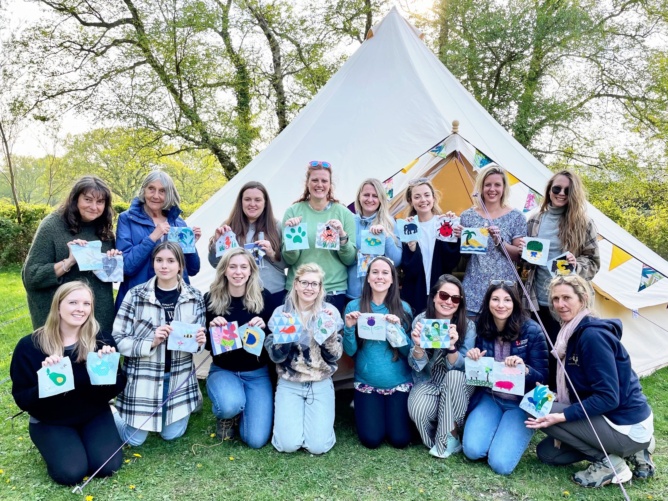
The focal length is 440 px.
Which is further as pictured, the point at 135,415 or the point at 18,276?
the point at 18,276

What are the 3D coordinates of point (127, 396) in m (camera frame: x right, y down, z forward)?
(-1.36, 0.96, 2.91)

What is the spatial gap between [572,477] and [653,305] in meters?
2.31

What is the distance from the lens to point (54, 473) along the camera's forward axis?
2.44m

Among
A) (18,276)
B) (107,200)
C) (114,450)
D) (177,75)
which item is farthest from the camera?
(177,75)

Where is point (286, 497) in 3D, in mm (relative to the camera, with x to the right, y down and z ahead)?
(-257, 1334, 2389)

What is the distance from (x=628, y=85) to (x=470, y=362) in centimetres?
1166

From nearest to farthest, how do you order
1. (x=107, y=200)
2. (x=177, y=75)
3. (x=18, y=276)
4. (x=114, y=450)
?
1. (x=114, y=450)
2. (x=107, y=200)
3. (x=18, y=276)
4. (x=177, y=75)

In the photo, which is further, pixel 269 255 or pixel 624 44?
pixel 624 44

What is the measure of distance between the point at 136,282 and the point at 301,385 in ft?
4.57

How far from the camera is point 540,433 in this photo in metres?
3.21

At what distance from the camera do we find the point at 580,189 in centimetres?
307

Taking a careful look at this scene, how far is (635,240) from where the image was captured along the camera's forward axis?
4.34 meters

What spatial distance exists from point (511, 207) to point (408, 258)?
0.87 m

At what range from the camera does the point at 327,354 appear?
2.98m

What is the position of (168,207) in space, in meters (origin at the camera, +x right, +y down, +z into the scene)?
(-1.23, -0.32, 3.27)

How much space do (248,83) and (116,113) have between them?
3.35m

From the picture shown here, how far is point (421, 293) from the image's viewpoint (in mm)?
3336

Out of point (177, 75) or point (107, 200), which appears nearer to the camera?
point (107, 200)

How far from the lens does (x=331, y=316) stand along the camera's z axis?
9.68 feet

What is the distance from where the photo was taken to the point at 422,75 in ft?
16.8

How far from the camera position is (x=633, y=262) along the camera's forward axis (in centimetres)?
380

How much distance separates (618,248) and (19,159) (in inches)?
847
